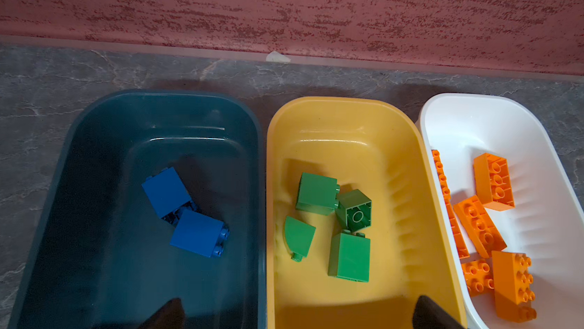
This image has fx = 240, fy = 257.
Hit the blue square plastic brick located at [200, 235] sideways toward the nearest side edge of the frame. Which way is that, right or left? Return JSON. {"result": "left"}
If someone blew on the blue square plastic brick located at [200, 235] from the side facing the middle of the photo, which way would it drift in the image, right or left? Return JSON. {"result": "left"}
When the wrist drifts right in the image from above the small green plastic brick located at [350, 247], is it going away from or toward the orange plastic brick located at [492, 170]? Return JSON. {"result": "toward"}
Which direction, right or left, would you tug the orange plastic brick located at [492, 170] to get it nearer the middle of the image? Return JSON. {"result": "left"}
